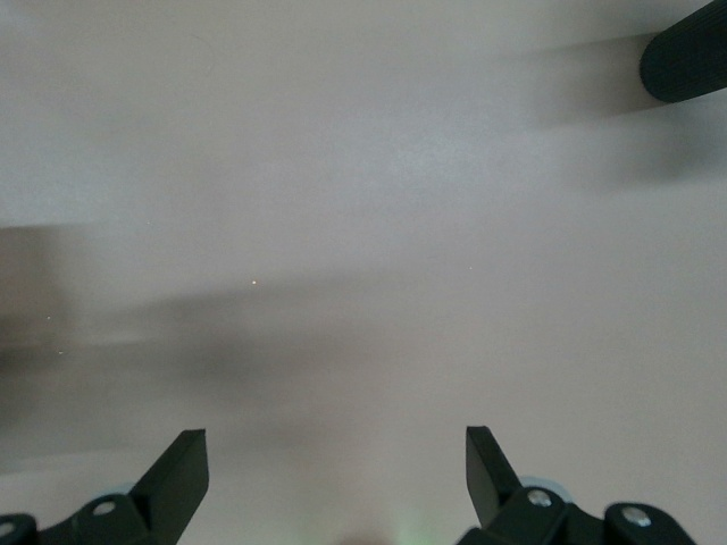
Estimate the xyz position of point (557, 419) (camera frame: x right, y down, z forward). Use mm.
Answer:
(292, 222, 668)

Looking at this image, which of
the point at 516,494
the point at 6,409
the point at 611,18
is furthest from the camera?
the point at 6,409

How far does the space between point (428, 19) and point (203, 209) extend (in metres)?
0.40

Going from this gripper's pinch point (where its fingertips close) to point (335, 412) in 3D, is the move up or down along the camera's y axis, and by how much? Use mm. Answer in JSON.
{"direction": "down", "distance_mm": 151}

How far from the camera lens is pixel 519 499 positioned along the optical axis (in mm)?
107

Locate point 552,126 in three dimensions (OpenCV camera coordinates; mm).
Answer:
(257, -204, 603)

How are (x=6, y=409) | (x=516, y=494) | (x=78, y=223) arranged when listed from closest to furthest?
(x=516, y=494), (x=78, y=223), (x=6, y=409)

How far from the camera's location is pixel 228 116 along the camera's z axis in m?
0.60

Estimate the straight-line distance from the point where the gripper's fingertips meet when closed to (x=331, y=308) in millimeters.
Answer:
482

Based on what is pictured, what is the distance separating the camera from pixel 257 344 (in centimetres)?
65.3

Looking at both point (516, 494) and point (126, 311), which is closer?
point (516, 494)

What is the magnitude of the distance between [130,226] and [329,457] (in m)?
0.46

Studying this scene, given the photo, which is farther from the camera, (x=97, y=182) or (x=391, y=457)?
(x=391, y=457)

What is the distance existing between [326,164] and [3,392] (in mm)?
603

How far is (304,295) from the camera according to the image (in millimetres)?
641

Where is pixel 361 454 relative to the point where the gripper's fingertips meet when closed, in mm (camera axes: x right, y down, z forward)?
(4, 220, 516)

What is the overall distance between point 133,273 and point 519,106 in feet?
1.96

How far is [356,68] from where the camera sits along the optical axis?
594mm

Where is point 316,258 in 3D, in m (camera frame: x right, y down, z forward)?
(-0.072, -0.023, 0.633)

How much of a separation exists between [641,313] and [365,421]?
1.445 ft

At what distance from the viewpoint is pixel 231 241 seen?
2.066 feet

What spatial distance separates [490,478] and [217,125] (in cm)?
60.2

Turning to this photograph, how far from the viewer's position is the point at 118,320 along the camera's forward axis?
2.127 ft

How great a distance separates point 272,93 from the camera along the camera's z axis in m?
0.60

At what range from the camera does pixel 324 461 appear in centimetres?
68.2

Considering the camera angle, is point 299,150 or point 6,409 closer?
point 299,150

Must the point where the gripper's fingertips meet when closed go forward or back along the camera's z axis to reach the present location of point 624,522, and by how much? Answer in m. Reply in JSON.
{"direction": "back", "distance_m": 0.070}
